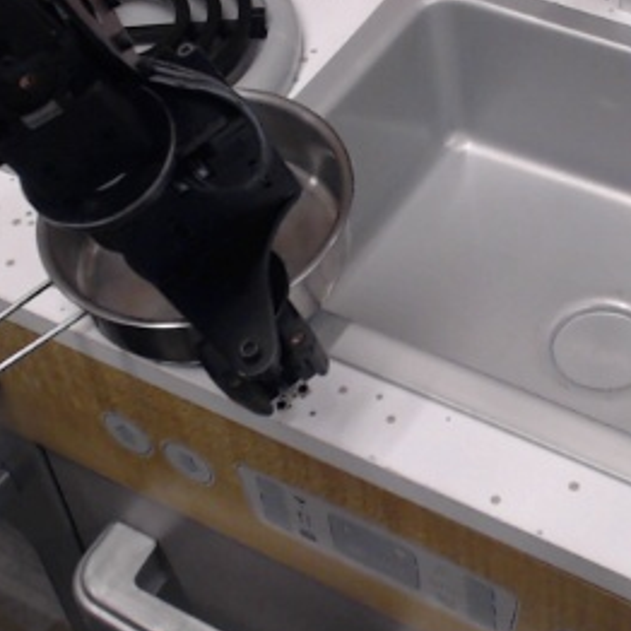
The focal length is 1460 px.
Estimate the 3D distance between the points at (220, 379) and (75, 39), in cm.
10.4
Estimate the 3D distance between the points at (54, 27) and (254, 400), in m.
0.148
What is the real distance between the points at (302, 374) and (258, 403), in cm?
2.1
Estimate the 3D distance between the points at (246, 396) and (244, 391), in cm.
0.3
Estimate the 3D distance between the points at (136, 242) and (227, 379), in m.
0.047
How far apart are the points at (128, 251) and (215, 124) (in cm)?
4.3
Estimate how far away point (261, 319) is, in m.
0.374
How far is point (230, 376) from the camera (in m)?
0.388
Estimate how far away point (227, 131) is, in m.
0.356
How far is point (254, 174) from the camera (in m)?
0.374
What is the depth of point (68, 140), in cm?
33.0
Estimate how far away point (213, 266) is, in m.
0.384
